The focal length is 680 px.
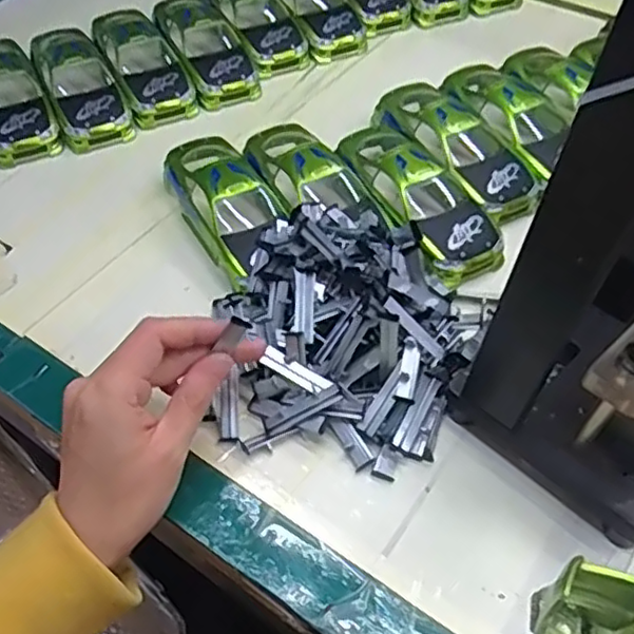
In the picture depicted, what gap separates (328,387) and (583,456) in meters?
0.12

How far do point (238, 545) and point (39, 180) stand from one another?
0.992 ft

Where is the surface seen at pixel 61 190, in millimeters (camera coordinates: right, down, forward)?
(-176, -87, 462)

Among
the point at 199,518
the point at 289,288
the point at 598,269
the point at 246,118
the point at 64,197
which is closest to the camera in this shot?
the point at 598,269

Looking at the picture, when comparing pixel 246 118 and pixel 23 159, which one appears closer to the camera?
pixel 23 159

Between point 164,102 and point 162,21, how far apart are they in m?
0.11

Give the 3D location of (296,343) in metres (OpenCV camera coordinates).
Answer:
(-0.011, 0.014, 0.345)

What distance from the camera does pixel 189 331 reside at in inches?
11.55

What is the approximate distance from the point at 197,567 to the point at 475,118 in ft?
1.10

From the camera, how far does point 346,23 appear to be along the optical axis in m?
0.57

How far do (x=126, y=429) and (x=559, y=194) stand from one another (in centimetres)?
18.5

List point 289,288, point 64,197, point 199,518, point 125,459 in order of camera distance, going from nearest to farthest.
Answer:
1. point 125,459
2. point 199,518
3. point 289,288
4. point 64,197

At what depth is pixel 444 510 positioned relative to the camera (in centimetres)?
32.4

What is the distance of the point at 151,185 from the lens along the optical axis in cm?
45.7

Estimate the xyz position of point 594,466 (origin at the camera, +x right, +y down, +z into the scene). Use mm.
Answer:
(124, 68, 316)

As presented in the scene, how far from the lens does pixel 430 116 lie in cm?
46.1

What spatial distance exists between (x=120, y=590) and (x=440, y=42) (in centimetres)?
51.5

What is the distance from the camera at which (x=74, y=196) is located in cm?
45.7

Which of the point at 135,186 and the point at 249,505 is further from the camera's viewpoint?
the point at 135,186

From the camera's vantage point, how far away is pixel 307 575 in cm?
29.8

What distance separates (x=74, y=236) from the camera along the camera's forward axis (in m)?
0.43

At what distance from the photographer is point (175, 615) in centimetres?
47.4

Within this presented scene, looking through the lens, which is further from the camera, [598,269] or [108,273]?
[108,273]
